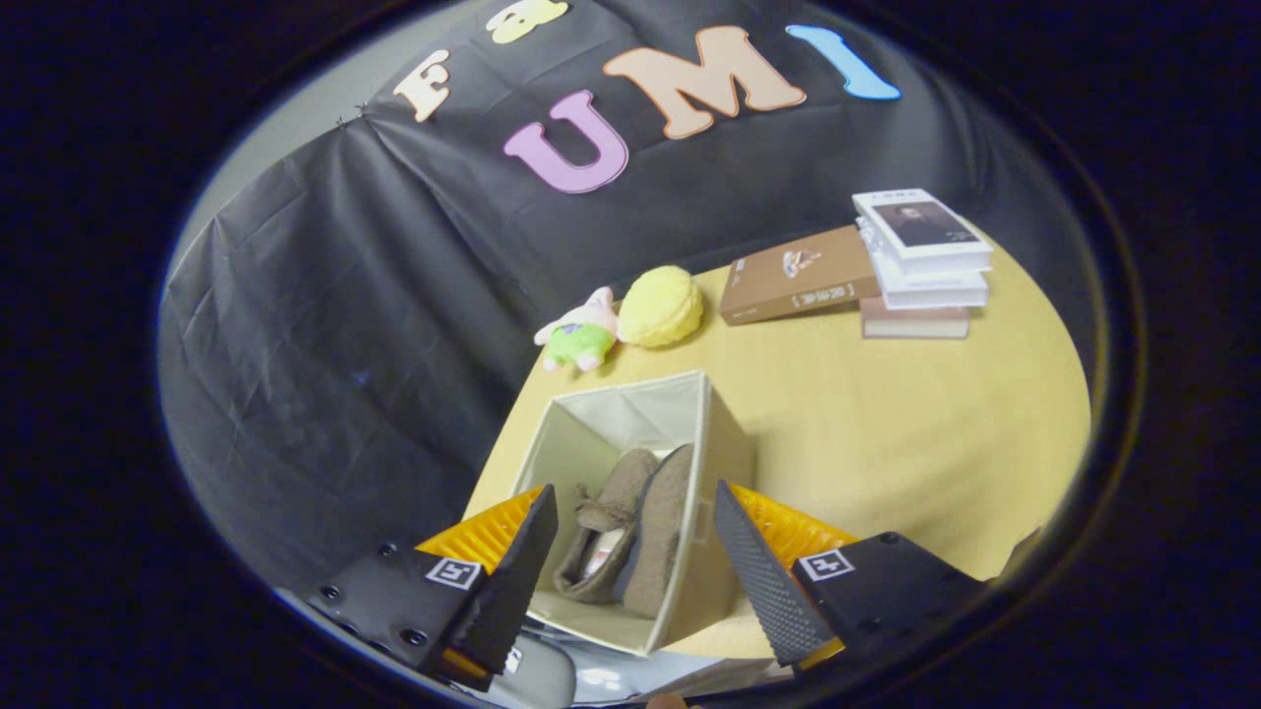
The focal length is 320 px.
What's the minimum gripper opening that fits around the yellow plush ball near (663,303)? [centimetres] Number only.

14.9

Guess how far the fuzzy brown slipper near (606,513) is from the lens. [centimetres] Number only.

32.0

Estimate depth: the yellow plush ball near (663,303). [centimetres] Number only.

55.0

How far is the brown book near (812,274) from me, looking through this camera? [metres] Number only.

0.444

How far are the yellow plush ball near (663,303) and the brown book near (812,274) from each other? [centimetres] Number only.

26.0

